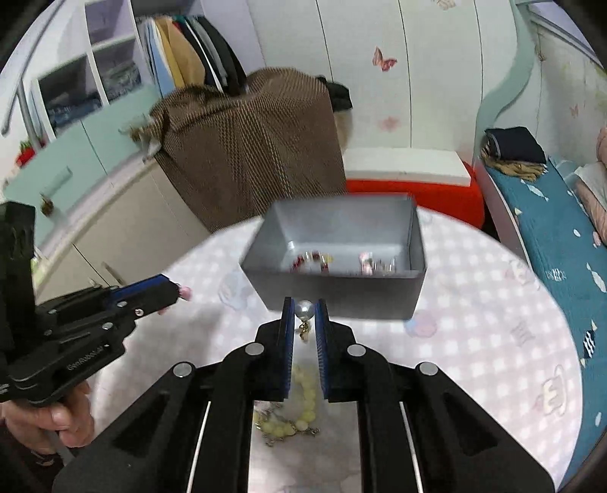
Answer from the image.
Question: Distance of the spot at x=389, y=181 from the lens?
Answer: approx. 963 millimetres

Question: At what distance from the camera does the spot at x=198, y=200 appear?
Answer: approx. 840 millimetres

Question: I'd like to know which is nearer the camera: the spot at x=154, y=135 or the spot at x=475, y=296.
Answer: the spot at x=475, y=296

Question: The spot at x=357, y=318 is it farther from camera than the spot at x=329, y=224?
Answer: no

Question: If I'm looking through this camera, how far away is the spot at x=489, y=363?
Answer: approx. 132 millimetres

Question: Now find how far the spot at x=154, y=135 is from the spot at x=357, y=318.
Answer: approx. 843 millimetres

